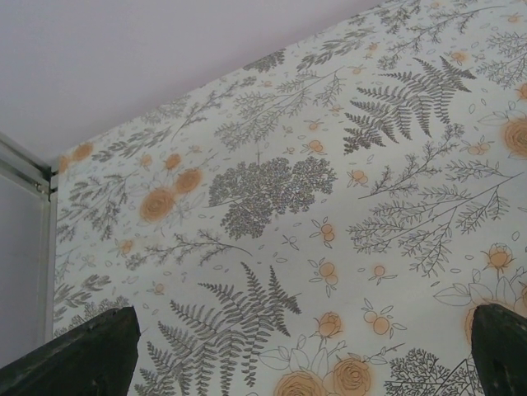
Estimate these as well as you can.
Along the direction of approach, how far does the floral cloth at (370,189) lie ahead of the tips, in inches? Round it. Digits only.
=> 9
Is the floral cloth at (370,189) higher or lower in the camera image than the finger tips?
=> higher
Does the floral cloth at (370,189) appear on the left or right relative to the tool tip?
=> right
